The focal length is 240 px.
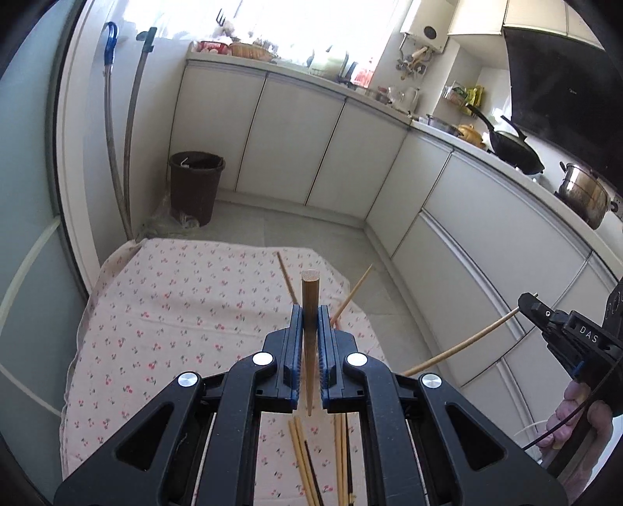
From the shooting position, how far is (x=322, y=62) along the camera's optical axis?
3.846ft

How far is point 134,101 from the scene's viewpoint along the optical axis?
0.37 metres

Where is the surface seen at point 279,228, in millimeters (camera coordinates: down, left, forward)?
(-134, 167, 1248)

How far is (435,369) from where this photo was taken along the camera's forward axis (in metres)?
0.81

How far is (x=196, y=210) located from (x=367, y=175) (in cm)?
91.8

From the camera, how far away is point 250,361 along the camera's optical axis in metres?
0.07

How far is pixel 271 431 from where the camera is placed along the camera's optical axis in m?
0.29

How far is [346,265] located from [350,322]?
0.67m

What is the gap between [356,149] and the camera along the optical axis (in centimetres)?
117.8

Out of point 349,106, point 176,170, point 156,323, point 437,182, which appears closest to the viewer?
point 156,323

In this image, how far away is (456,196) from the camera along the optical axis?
0.82 m

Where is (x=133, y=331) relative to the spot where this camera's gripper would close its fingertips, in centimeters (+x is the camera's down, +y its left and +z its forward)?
(10.4, 31.7, 19.6)

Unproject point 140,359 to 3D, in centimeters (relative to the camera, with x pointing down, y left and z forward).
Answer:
(17.4, 28.4, 29.6)

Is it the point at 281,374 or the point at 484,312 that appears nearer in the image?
the point at 281,374

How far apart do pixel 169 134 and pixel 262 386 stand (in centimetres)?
124.8

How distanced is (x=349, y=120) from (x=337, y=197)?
1.496 feet

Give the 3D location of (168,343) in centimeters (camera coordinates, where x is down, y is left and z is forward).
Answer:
(15.5, 24.8, 34.3)

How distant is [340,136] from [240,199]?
63.4 cm

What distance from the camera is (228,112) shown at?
935 mm

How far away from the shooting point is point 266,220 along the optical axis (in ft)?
4.15

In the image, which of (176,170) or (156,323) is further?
(176,170)

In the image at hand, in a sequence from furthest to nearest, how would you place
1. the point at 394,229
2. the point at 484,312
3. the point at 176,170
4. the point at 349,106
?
the point at 394,229
the point at 349,106
the point at 176,170
the point at 484,312

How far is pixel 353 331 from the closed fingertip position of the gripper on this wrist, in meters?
0.42

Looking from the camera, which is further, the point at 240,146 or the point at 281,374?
the point at 240,146

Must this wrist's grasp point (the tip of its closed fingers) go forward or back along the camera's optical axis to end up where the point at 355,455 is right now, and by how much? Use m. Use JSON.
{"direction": "forward", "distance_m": 0.156}

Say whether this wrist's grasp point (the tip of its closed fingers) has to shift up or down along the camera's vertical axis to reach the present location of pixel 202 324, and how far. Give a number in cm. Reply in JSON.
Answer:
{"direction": "down", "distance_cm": 9.6}

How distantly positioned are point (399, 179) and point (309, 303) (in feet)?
4.12
